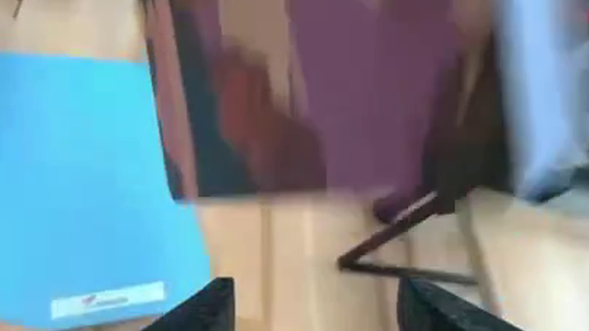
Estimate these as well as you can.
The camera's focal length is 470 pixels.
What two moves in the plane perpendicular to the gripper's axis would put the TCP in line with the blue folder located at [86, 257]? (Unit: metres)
left: 0.142 metres / down: 0.084 metres
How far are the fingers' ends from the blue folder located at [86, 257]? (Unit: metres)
0.255 metres
